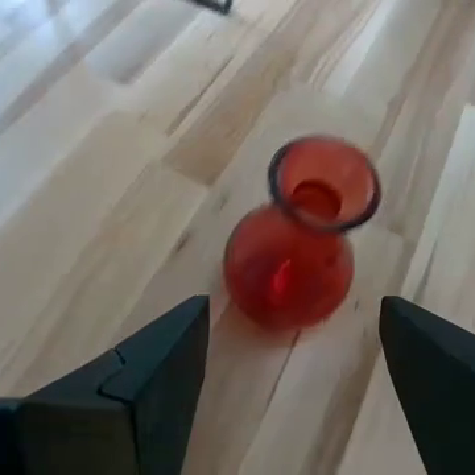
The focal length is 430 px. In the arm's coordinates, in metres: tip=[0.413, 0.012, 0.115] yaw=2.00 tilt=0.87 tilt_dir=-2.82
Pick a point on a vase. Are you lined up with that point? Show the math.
Vase: pixel (297, 251)
Going straight down, the gripper lands at: (252, 399)
Error right in the image ≈ 0.013 m
Error up in the image ≈ 0.049 m
Image right, in the arm's axes = (cos(yaw), sin(yaw)) = (cos(2.00), sin(2.00)) = (-0.416, 0.909)
Image up, in the arm's axes = (-sin(yaw), cos(yaw)) = (-0.909, -0.416)
Move = error right × image right + error up × image up = 0.013 × (-0.416, 0.909) + 0.049 × (-0.909, -0.416) = (-0.050, -0.009) m
New position = tip + move = (0.413, 0.012) + (-0.050, -0.009) = (0.363, 0.003) m
Distance to move = √((-0.050)² + (-0.009)²) = 0.051 m
Lined up (within 0.02 m)? 0.051 ≥ 0.02, so no
